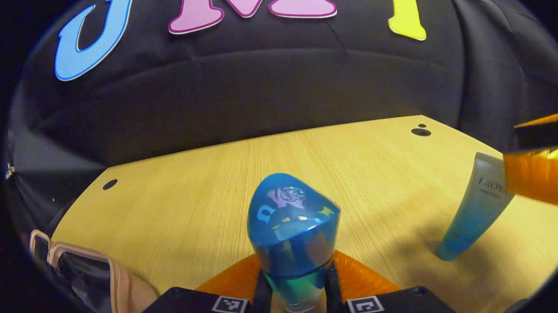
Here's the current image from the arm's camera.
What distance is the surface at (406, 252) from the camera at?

16.0 cm.

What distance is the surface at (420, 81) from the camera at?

45.6 cm.

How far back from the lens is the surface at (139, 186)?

37.7 cm.

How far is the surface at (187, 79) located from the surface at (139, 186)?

29.4 cm.

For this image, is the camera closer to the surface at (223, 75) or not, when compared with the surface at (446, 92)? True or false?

True.

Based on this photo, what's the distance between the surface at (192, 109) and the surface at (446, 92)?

79.7 cm.

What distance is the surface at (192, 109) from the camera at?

43.6 cm.

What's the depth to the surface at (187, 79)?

38.8 cm.

